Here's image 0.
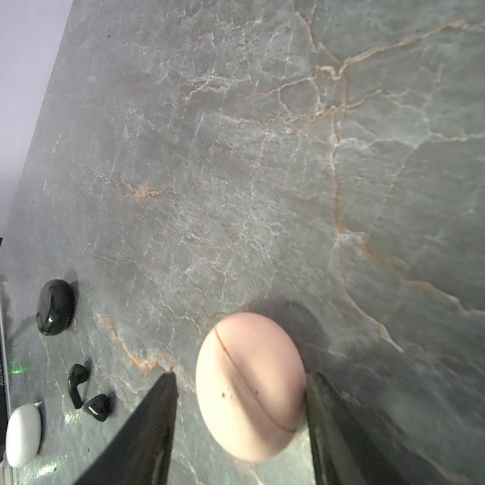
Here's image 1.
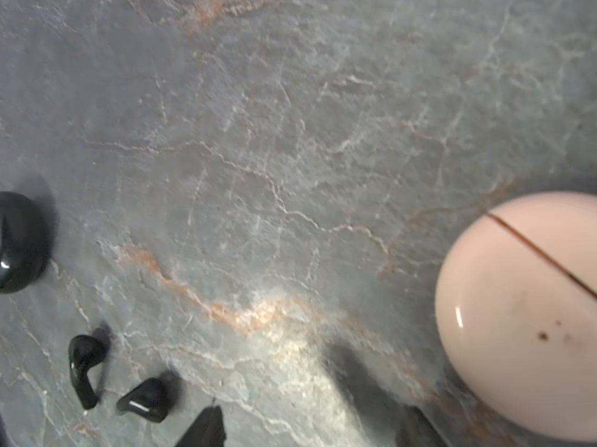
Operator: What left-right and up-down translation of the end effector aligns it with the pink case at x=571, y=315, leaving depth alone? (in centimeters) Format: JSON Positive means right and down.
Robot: {"right_cm": 5.4, "down_cm": -3.8}
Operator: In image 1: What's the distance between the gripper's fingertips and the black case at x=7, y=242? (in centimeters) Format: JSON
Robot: {"estimate_cm": 17.0}
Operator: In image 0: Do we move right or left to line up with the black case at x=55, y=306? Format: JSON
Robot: {"estimate": "left"}
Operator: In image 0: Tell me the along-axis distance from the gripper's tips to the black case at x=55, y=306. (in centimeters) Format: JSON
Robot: {"estimate_cm": 13.4}
